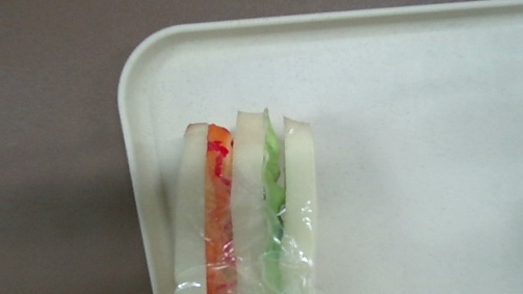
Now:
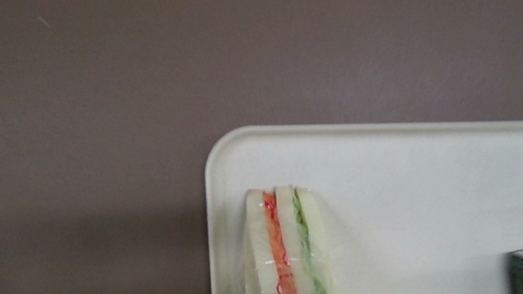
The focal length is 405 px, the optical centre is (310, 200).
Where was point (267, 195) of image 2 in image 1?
[217, 132]
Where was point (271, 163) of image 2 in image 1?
[220, 83]
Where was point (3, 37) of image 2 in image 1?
out of view
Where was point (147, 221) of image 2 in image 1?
[45, 185]
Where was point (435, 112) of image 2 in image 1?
out of view
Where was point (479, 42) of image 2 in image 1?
out of view
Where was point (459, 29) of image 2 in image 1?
out of view
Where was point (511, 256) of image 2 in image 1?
out of view
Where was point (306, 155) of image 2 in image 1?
[271, 67]
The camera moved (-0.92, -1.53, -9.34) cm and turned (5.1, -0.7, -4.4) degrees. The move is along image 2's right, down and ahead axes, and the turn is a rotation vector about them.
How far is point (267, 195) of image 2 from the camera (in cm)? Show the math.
In image 1: (217, 132)
Lens distortion: small
With the camera's turn undone = (217, 132) rotated by (-5.1, 0.7, 4.4) degrees = (227, 162)
Parallax in x = 227 - 267 = -40 px
Pixels from centre = 227 - 310 = -83 px
Depth = (focal length * move right - pixels from centre * move ahead) / parallax = (405 * (-0.92) - (-83) * (-9.34)) / (-40) = (-372.6 - 775.22) / (-40) = -1147.82 / (-40) = 28.7 cm
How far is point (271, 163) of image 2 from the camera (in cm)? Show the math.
In image 1: (220, 83)
Lens distortion: small
With the camera's turn undone = (220, 83) rotated by (-5.1, 0.7, 4.4) degrees = (235, 115)
Parallax in y = 115 - 163 = -48 px
Pixels from centre = 115 - 200 = -85 px
Depth = (focal length * move down - pixels from centre * move ahead) / parallax = (405 * (-1.53) - (-85) * (-9.34)) / (-48) = (-619.65 - 793.9) / (-48) = -1413.55 / (-48) = 29.4 cm
